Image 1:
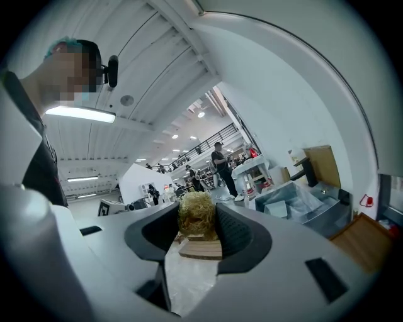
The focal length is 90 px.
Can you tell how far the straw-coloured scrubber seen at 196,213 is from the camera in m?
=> 0.10
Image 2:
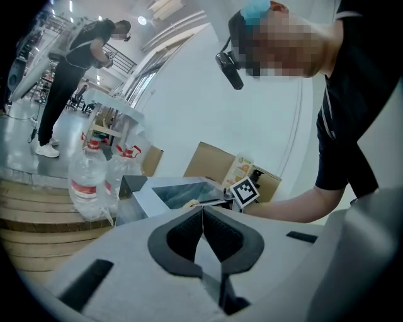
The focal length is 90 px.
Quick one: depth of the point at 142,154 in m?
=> 0.94
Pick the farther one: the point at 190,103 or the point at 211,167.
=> point at 190,103
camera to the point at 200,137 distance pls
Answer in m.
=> 0.76
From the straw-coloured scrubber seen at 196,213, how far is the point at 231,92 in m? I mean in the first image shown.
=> 2.21
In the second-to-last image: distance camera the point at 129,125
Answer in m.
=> 1.72
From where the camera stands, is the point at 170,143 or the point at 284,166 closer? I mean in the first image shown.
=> point at 284,166
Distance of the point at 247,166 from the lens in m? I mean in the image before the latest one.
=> 1.57
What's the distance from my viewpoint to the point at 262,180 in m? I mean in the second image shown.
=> 0.49
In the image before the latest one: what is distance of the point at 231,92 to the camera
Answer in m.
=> 1.69
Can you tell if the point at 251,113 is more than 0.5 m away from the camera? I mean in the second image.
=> Yep
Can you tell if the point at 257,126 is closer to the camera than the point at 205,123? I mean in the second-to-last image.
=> Yep
